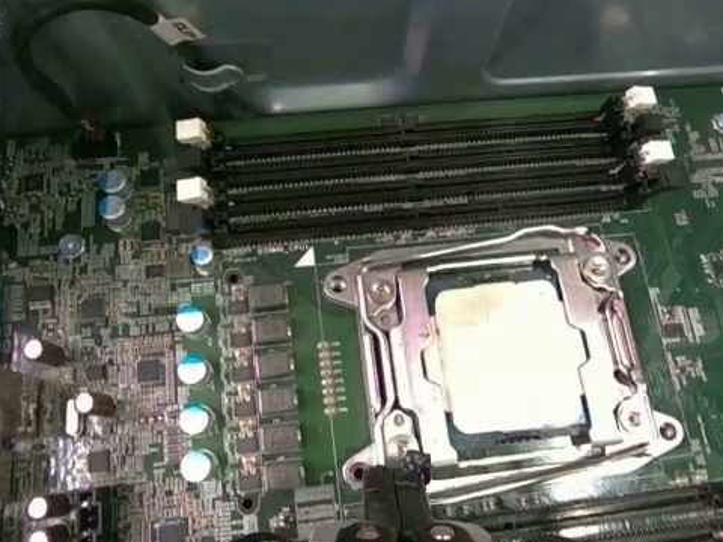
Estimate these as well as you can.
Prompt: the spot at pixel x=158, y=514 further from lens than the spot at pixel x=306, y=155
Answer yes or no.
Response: no

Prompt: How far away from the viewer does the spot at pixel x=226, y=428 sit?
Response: Close to 6.9 inches.

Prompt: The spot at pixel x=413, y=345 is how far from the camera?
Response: Close to 7.1 inches.

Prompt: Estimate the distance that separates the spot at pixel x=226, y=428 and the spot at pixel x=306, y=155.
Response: I get 3.6 inches.

